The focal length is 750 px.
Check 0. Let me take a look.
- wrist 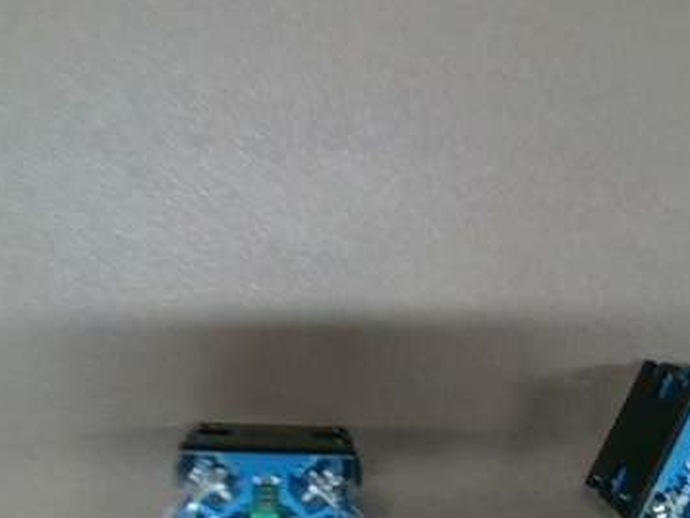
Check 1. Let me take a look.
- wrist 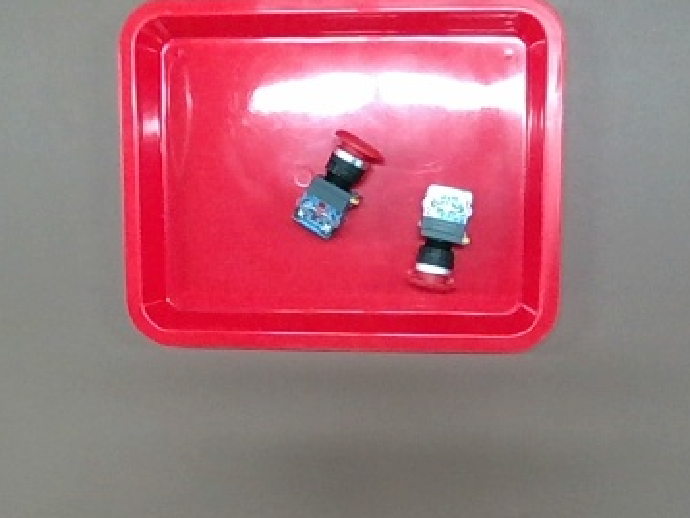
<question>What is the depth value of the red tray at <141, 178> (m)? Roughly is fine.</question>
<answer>0.58 m</answer>
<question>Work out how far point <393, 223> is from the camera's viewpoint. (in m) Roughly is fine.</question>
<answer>0.59 m</answer>
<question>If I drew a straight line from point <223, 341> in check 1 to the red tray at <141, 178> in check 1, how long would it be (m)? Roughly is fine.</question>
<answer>0.14 m</answer>
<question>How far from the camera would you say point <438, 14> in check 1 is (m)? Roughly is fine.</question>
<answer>0.56 m</answer>
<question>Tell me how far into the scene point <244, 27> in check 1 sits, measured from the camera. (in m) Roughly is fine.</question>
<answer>0.58 m</answer>
